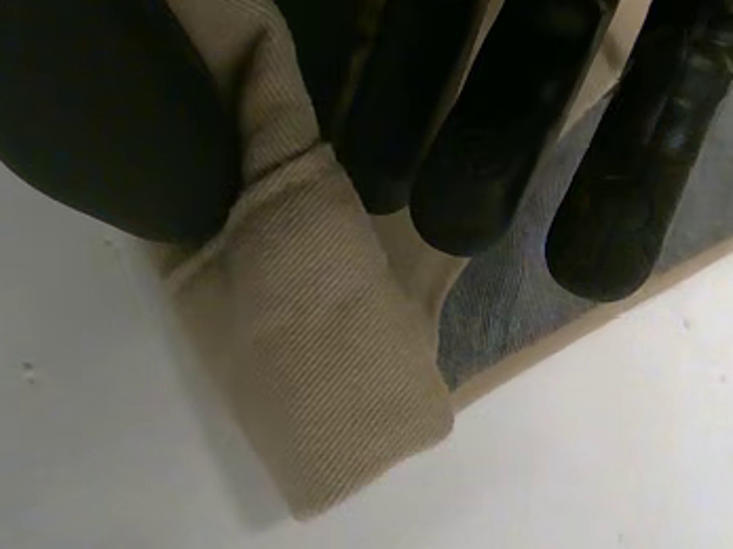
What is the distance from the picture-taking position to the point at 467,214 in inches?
4.61

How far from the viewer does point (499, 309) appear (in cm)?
15.8

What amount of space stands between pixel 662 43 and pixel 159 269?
0.262ft

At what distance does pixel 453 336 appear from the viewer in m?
0.15

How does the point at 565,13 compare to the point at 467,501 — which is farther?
the point at 467,501

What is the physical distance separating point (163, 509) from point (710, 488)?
11.8cm

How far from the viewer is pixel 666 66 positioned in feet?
0.37

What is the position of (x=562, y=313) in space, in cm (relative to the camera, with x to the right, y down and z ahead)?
(3.9, 0.8, 16.6)

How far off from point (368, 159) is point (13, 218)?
55mm

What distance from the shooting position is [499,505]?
0.15m

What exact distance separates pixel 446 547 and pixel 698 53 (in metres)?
0.09

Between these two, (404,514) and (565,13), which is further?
(404,514)

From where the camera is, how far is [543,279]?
165 millimetres

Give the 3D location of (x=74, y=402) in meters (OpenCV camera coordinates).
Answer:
(-0.042, 0.018, 0.119)

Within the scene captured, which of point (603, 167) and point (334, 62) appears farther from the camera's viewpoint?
point (334, 62)

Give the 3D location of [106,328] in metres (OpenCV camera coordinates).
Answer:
(-0.039, 0.008, 0.123)

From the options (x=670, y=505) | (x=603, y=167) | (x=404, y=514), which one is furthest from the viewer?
(x=670, y=505)

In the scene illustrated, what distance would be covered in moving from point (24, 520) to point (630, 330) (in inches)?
4.77

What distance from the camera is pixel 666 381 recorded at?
0.18 m

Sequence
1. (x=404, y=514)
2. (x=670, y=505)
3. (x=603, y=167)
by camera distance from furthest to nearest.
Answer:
(x=670, y=505) → (x=404, y=514) → (x=603, y=167)

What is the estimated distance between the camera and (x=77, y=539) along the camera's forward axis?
115 millimetres

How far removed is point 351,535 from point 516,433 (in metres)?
0.04

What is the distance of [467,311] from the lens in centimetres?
15.5
